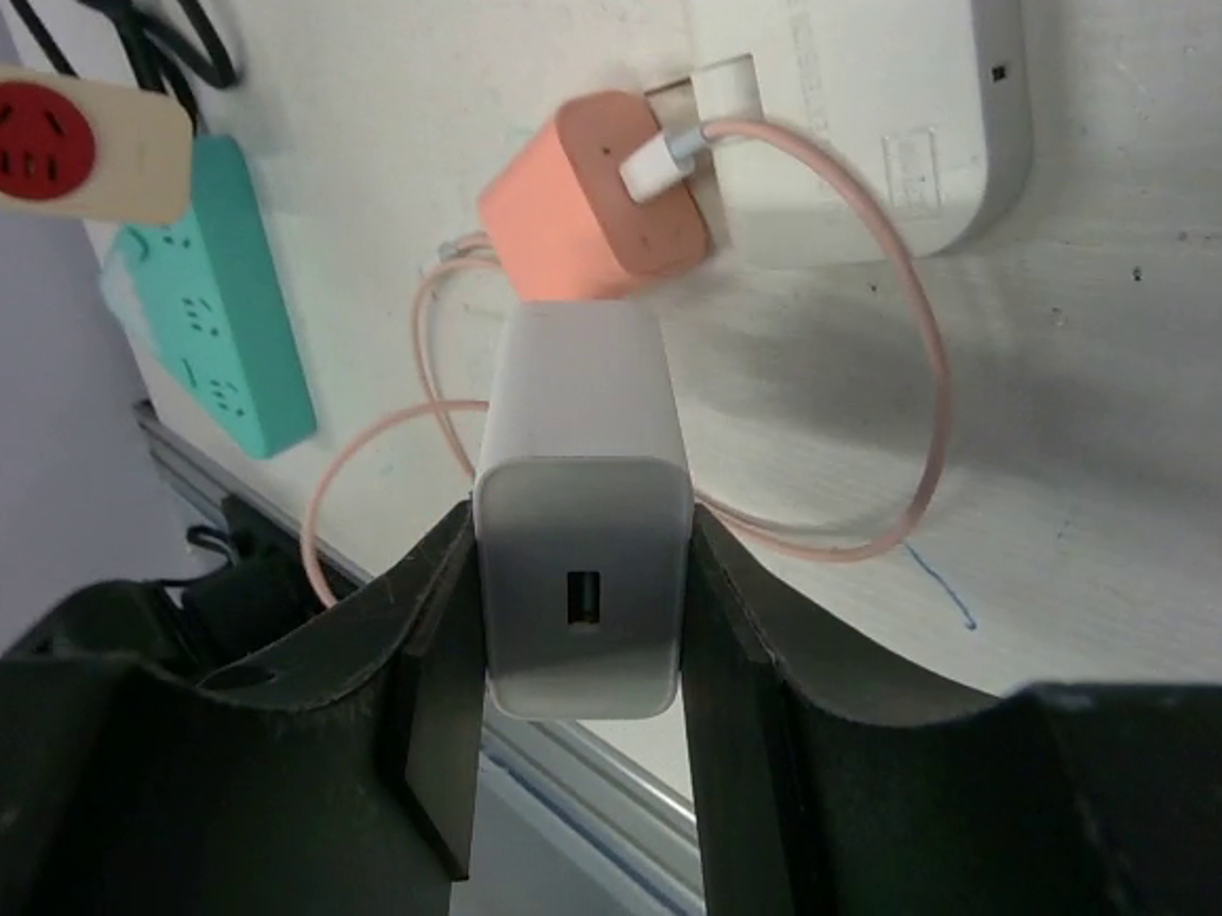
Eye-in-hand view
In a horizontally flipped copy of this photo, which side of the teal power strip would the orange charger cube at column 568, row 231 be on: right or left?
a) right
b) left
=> b
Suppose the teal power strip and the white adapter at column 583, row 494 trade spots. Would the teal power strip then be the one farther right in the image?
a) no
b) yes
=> b
